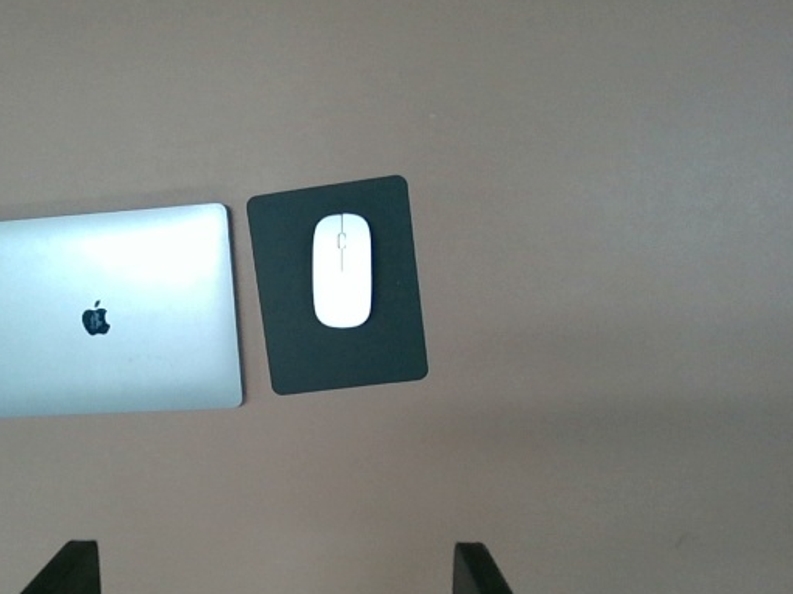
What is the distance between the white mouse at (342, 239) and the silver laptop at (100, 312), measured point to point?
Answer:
266 mm or so.
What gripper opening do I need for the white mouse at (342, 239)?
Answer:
I'd estimate 58 mm.
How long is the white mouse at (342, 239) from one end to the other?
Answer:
Around 112 mm, longest side.
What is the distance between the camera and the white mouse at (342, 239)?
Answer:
About 593 mm from the camera.
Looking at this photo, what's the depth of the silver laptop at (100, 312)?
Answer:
Depth: 634 mm.
